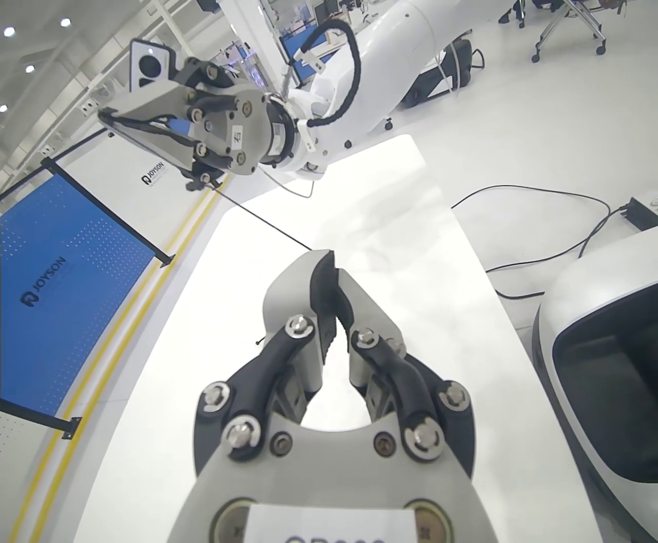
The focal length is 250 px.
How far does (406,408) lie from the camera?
6.4cm

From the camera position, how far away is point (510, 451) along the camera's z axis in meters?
0.186

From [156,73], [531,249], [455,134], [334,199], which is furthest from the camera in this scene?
[455,134]

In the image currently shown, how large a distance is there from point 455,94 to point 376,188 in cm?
229.5

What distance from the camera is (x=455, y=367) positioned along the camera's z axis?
0.240 meters

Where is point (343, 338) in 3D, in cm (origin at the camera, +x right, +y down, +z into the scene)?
(1.2, 8.5, 31.2)

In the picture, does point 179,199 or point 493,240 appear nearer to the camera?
point 493,240

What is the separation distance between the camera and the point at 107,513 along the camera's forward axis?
285mm

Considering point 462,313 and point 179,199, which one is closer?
point 462,313

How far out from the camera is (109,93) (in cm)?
397.1

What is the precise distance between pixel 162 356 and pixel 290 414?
1.608 feet

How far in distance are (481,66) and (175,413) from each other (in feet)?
10.648

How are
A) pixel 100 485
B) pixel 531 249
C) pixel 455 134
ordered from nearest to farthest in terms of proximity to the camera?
pixel 100 485, pixel 531 249, pixel 455 134

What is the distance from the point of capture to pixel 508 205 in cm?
109.7

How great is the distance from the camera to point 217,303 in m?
0.479

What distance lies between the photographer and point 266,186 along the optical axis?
100.26 inches

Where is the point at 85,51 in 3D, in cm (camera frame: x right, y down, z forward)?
(-428.6, -378.4, 366.2)

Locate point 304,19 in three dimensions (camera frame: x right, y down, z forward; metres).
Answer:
(-0.627, -5.098, 4.660)

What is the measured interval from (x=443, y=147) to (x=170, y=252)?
99.80 inches

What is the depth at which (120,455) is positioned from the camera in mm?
340

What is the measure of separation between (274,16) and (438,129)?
16.929ft
